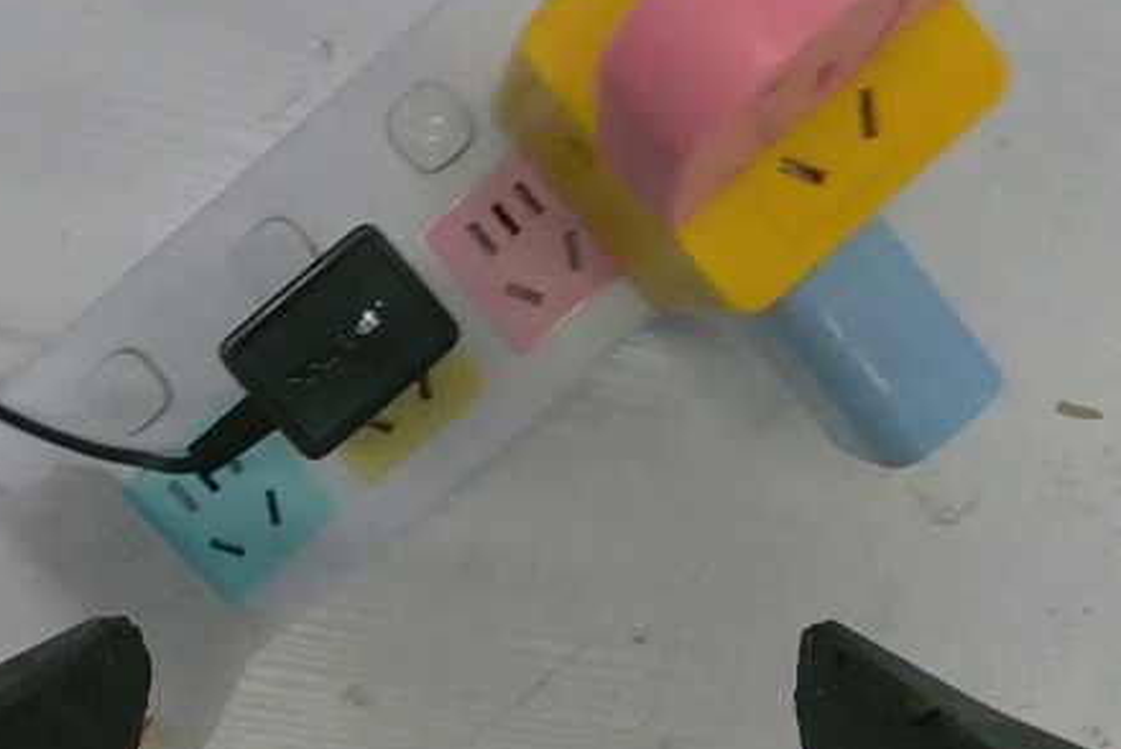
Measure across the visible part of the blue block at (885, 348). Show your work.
True size ~ 3.0 cm
Edges: (811, 405), (947, 302)
Apparent size = sqrt((947 - 811)**2 + (405 - 302)**2) = 171 px
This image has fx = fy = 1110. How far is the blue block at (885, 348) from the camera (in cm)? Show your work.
Distance = focal length * true size / apparent size = 1110 * 3.0 / 171 = 19.5 cm
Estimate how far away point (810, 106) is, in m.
0.164
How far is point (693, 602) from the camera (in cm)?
28.0
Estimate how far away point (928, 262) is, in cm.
26.9
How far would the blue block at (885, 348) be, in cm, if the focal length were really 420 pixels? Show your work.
Distance = focal length * true size / apparent size = 420 * 3.0 / 171 = 7.4 cm
